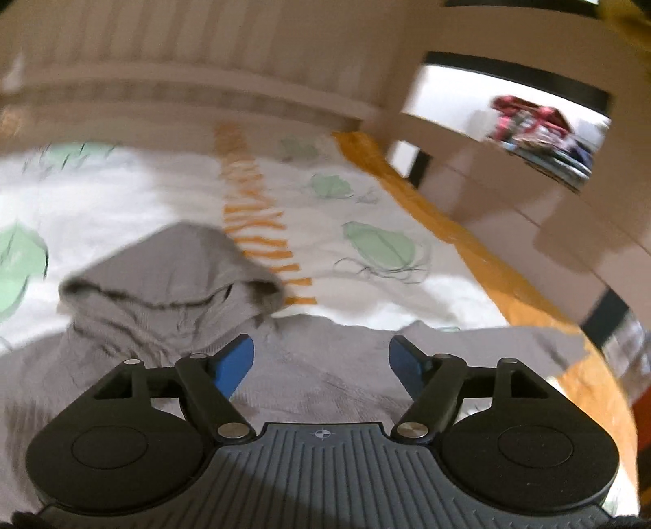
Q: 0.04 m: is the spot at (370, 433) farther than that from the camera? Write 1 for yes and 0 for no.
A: 1
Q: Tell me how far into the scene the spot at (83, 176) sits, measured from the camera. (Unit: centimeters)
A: Roughly 42.4 cm from the viewpoint.
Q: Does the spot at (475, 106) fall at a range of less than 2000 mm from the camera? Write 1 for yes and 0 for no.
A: 1
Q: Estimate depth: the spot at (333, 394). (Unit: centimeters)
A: The depth is 25.7 cm.
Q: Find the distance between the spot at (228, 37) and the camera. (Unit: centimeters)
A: It's roughly 74.1 cm from the lens.
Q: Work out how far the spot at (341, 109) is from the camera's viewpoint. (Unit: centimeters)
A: It's about 99.9 cm away.
